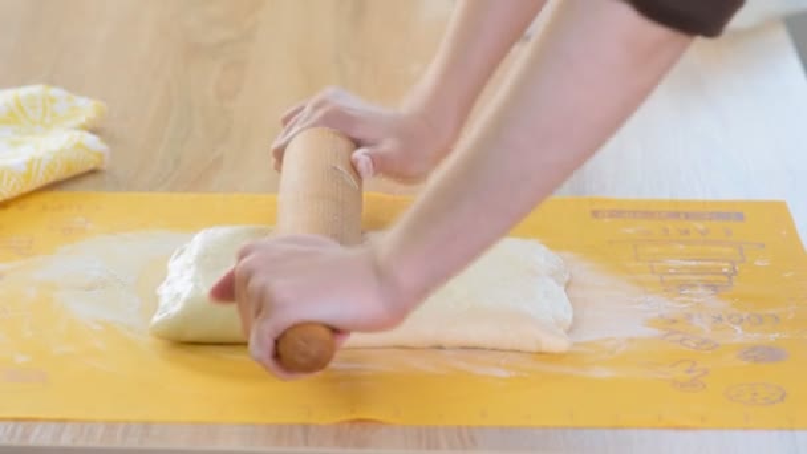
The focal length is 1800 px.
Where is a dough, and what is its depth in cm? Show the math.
Position in the image: (445, 317)
Edge pixels: (158, 290), (568, 305)
Apparent size = sqrt((568 - 158)**2 + (305 - 290)**2) = 410 px
Physical size ~ 32.1 cm
Depth = focal length * physical size / apparent size = 1800 * 32.1 / 410 = 140.9 cm
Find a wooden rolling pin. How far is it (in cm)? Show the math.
Position in the image: (317, 213)
Edge pixels: (304, 372), (323, 130)
Apparent size = sqrt((323 - 304)**2 + (372 - 130)**2) = 243 px
Physical size ~ 18.9 cm
Depth = focal length * physical size / apparent size = 1800 * 18.9 / 243 = 140.0 cm
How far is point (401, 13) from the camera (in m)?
1.849
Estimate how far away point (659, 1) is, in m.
1.108
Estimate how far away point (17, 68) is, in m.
1.753
